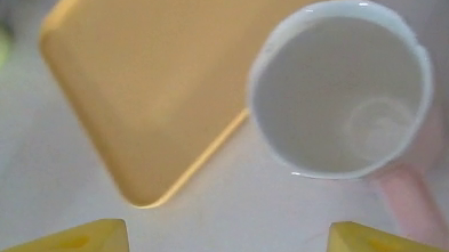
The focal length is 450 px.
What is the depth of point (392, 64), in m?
0.25
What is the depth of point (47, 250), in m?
0.08
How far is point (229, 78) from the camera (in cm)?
35.9
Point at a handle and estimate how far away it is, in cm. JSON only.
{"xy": [402, 186], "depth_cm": 18.1}
